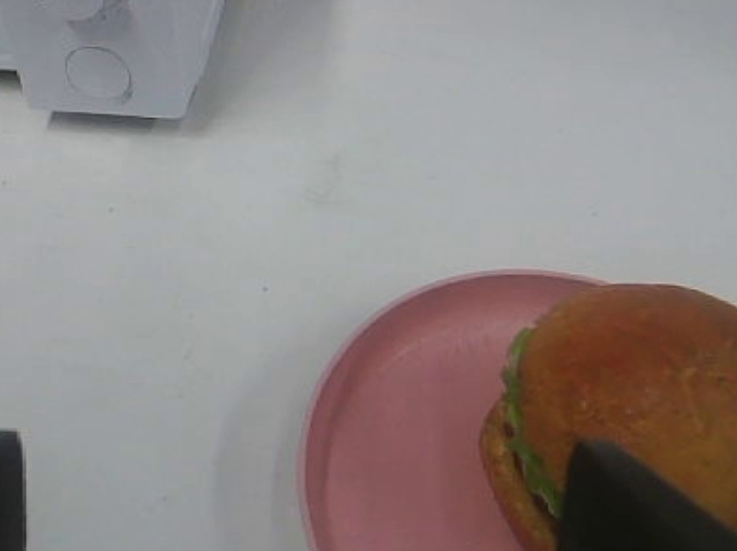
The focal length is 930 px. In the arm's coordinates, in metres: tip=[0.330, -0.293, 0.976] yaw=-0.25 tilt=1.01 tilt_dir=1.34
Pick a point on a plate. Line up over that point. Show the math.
Plate: at (395, 497)
Spot straight below the gripper: below the image
Error right in the image ~ 0.038 m
Error up in the image ~ 0.102 m
Image right, in the arm's axes = (cos(yaw), sin(yaw)) = (cos(-0.25), sin(-0.25)) = (0.969, -0.247)
Image up, in the arm's axes = (-sin(yaw), cos(yaw)) = (0.247, 0.969)
Move = error right * image right + error up * image up = 0.038 * (0.969, -0.247) + 0.102 * (0.247, 0.969) = (0.062, 0.089) m
Target = tip + move = (0.330, -0.293) + (0.062, 0.089) = (0.392, -0.204) m
Length of the move = sqrt(0.062**2 + 0.089**2) = 0.108 m
Already lined up (within 0.02 m)? 0.108 >= 0.02, so no
